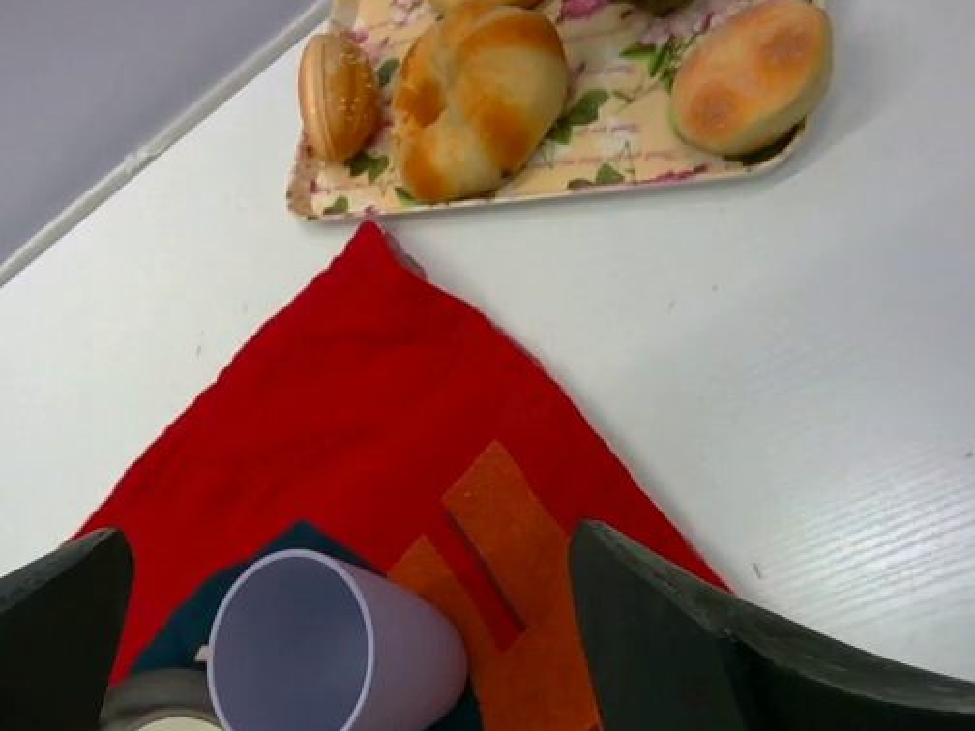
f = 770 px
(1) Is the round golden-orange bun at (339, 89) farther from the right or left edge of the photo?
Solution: right
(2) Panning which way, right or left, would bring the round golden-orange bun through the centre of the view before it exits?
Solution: left
